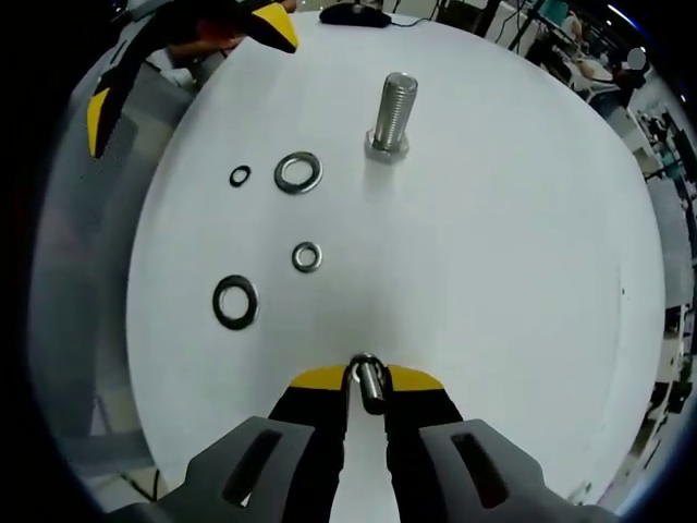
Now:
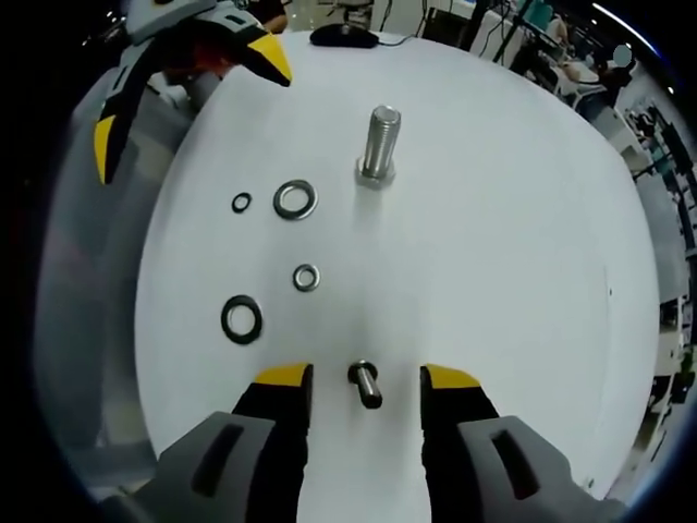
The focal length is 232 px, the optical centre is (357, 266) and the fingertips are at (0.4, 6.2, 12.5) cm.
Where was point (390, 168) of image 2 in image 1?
[403, 141]
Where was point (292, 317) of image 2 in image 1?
[290, 300]
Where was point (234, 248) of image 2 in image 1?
[230, 225]
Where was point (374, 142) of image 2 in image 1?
[386, 111]
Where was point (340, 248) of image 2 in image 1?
[346, 226]
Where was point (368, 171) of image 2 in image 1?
[379, 143]
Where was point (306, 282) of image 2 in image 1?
[306, 261]
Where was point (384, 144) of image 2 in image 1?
[398, 113]
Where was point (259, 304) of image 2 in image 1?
[254, 285]
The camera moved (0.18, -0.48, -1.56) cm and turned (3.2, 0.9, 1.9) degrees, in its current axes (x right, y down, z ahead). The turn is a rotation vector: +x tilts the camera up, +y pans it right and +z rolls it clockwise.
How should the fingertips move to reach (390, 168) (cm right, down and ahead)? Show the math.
Match in image 1: (403, 141)
Lens distortion: too large to triangulate
Depth ≈ 16.3 cm
Right of the camera ≈ 2.5 cm
Down from the camera ≈ -7.4 cm
From the fingertips = (right, down, depth) − fingertips = (2.5, -7.4, 16.3) − (0.4, 6.2, 12.5) = (2.1, -13.6, 3.8) cm
Is that point where the fingertips would close? no
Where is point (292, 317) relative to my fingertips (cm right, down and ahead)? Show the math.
Match in image 1: (290, 300)
Lens distortion: small
Without the rotation = (290, 300) rotated by (-3.2, -0.9, -1.9) degrees = (287, 316)
Shift in x = 287 − 292 = -5 px, too small to triangulate
Depth ≈ 15.1 cm
Right of the camera ≈ -4.4 cm
Down from the camera ≈ 3.5 cm
From the fingertips = (right, down, depth) − fingertips = (-4.4, 3.5, 15.1) − (0.4, 6.2, 12.5) = (-4.8, -2.7, 2.6) cm
Is that point where the fingertips would close? no
